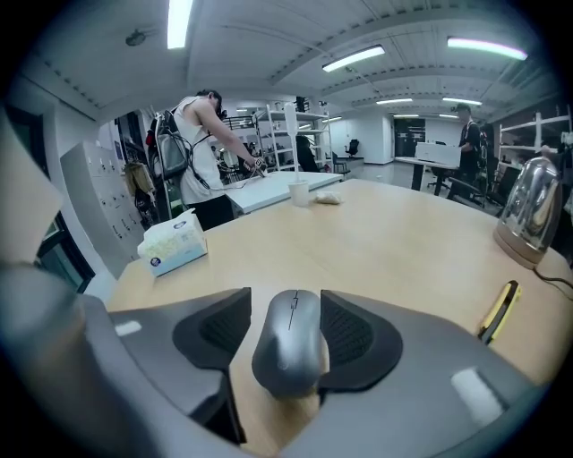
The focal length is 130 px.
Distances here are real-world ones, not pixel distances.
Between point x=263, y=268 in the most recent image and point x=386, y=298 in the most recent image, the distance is 7 inches.
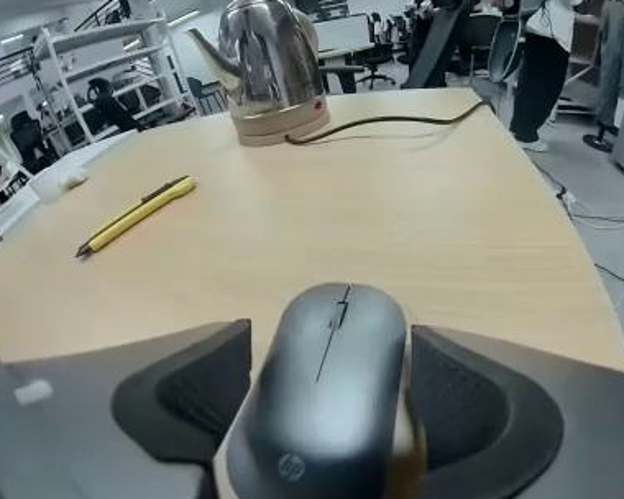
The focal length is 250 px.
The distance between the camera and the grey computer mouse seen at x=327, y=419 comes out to 3 inches.
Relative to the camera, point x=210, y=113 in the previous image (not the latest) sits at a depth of 24 inches.
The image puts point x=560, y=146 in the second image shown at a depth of 50 inches.
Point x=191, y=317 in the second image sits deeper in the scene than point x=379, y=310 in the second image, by 2 inches.
